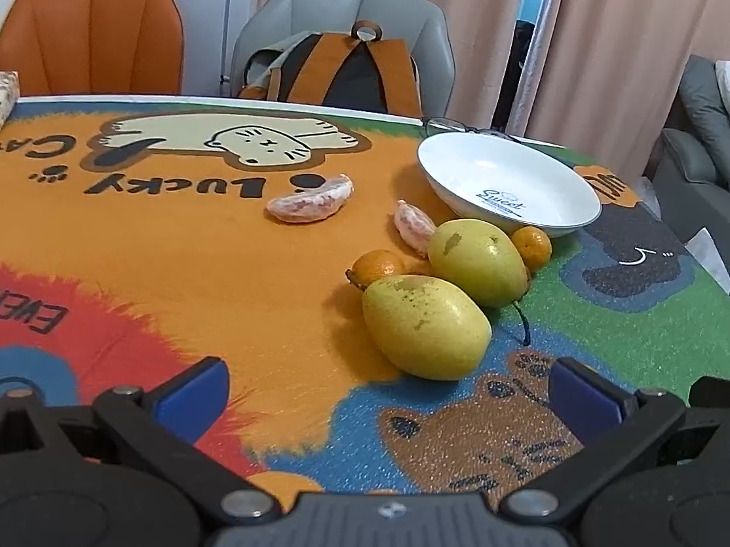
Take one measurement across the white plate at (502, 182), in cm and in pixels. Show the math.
Real size ≈ 19.9 cm
Opposite edges: (417, 154), (598, 216)
Size in pixels = √((598 − 417)² + (216 − 154)²) = 191 px
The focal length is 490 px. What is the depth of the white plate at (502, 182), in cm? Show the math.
Depth = focal length × real size ÷ size in pixels = 490 × 19.9 ÷ 191 = 51.1 cm
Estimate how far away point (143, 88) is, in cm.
101.2
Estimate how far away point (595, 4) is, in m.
1.601
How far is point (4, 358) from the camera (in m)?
0.233
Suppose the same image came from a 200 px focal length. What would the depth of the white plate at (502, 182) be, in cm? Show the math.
Depth = focal length × real size ÷ size in pixels = 200 × 19.9 ÷ 191 = 20.8 cm
